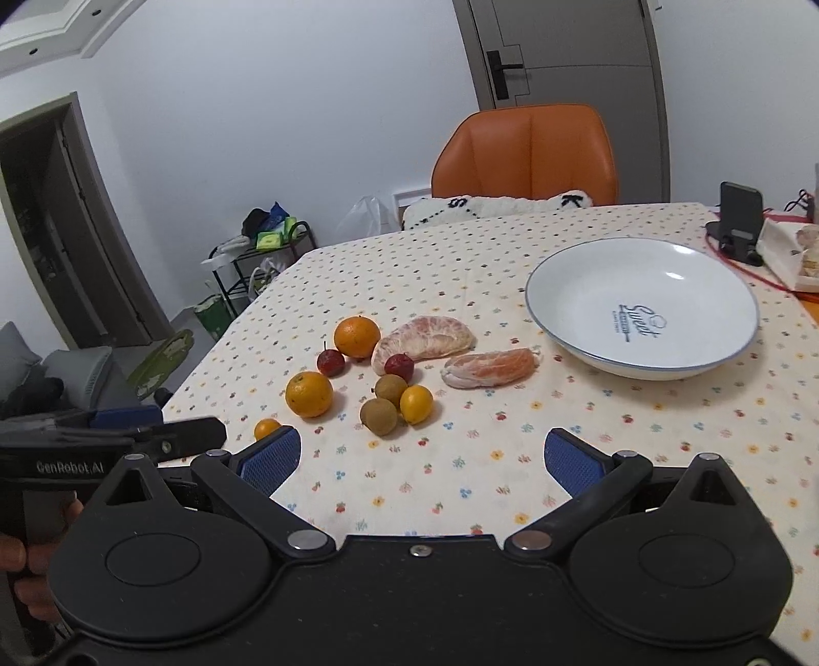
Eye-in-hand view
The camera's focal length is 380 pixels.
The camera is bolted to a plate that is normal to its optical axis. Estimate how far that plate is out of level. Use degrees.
58
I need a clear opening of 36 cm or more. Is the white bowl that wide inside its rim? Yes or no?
No
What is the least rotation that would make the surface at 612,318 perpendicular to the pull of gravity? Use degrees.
1
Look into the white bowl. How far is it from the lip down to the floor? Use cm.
3
